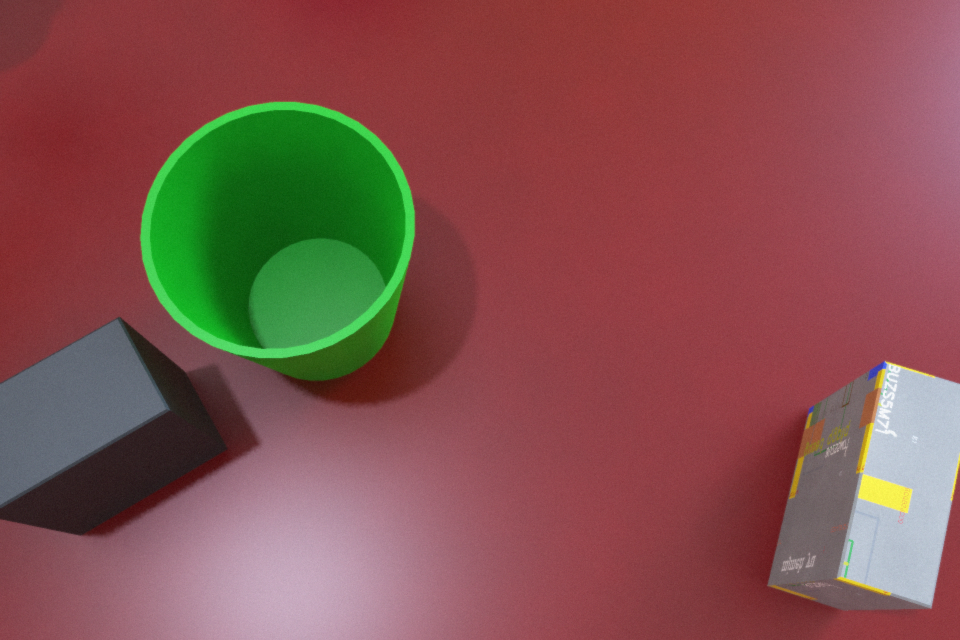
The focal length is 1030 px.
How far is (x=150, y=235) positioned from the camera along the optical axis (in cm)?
33.7

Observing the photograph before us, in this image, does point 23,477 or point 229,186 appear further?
point 229,186

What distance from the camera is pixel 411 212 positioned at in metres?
0.339

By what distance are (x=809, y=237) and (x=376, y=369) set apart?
0.620 ft

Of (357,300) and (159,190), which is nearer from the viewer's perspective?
(159,190)

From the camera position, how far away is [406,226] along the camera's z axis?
337 mm

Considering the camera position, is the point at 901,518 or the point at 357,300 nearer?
the point at 901,518

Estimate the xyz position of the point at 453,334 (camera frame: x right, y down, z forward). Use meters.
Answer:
(-0.011, 0.006, 0.422)

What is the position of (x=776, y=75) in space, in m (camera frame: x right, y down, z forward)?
(0.131, -0.108, 0.455)

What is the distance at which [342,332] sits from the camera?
0.327m

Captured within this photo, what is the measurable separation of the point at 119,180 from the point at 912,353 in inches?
13.31

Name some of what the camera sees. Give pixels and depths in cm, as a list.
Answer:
- box (97, 431): 32.9 cm

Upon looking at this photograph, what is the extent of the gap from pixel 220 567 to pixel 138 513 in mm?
39

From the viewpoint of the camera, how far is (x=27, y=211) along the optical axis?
1.433 feet

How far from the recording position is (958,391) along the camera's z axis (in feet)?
1.094

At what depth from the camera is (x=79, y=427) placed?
329mm

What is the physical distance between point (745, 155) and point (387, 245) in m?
0.164

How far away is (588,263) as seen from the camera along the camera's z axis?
43.1 cm
